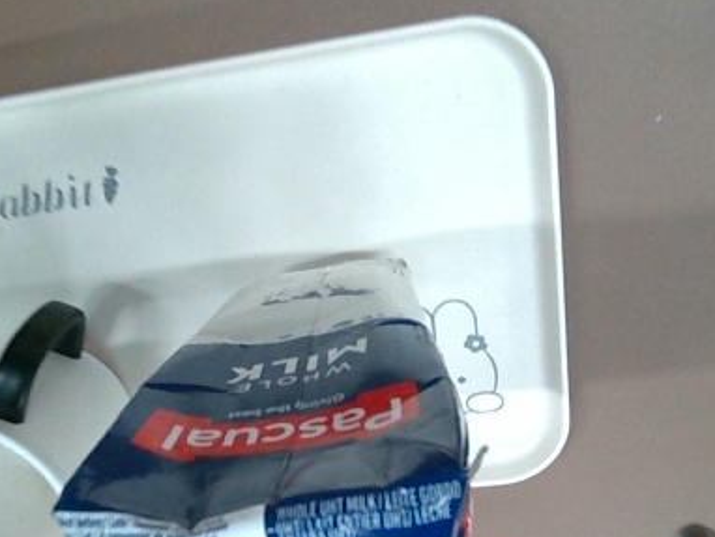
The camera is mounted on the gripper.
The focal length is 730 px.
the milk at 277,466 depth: 13 centimeters
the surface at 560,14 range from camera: 29 centimeters
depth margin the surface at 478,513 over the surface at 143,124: 7 centimeters
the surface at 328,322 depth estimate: 20 centimeters
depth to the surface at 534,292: 33 centimeters
